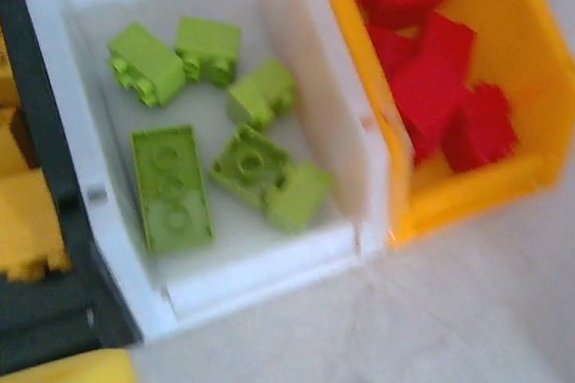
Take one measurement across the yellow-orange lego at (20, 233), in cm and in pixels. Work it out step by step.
Real span ≈ 4.8 cm
Endpoints: (6, 178), (33, 280)
Span in pixels = sqrt((33 - 6)^2 + (280 - 178)^2) = 106 px
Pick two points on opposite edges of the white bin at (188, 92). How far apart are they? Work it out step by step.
Real span ≈ 11.9 cm
Endpoints: (66, 129), (346, 47)
Span in pixels = sqrt((346 - 66)^2 + (129 - 47)^2) = 292 px
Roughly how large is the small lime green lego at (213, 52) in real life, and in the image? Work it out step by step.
Real span ≈ 3.1 cm
Endpoints: (176, 46), (237, 57)
Span in pixels = sqrt((237 - 176)^2 + (57 - 46)^2) = 62 px
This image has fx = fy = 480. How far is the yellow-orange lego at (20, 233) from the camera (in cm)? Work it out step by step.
Depth = focal length * real span / span in pixels = 480 * 4.8 / 106 = 21.7 cm
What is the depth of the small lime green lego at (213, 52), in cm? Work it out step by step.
Depth = focal length * real span / span in pixels = 480 * 3.1 / 62 = 24.0 cm
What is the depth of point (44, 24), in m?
0.18
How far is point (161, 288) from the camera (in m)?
0.20
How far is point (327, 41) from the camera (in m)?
0.22
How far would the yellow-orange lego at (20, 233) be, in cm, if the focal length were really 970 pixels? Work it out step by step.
Depth = focal length * real span / span in pixels = 970 * 4.8 / 106 = 43.9 cm
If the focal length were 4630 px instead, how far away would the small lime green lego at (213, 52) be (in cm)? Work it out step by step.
Depth = focal length * real span / span in pixels = 4630 * 3.1 / 62 = 231.5 cm
